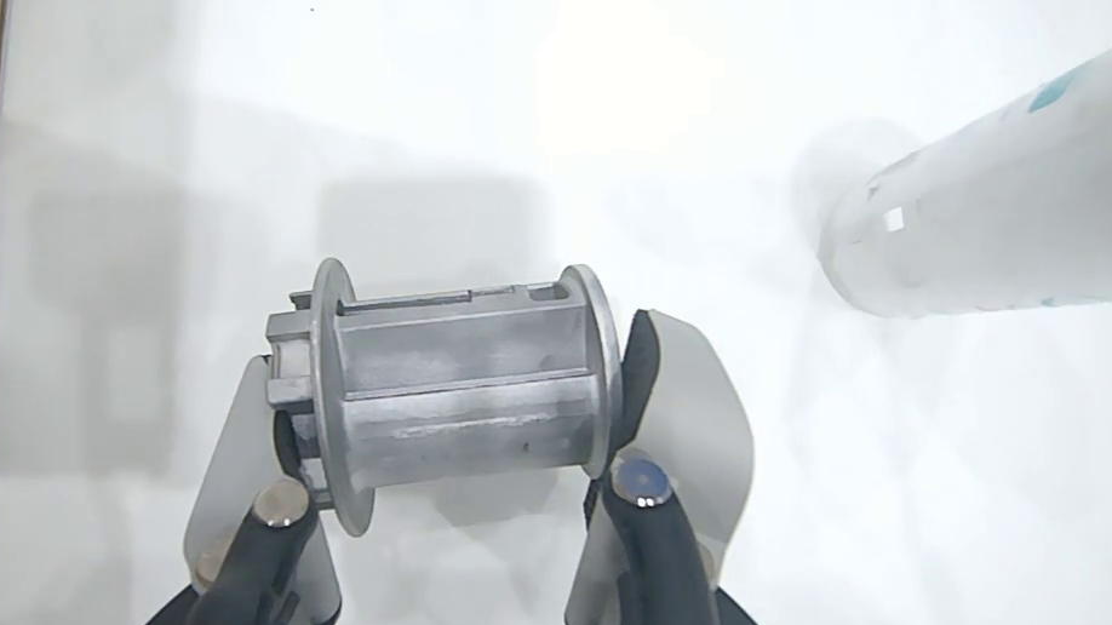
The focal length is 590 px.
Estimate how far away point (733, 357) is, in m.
0.161
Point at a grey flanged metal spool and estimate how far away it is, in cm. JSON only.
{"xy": [411, 389], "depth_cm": 9.9}
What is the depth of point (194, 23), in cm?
17.7
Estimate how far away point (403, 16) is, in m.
0.169
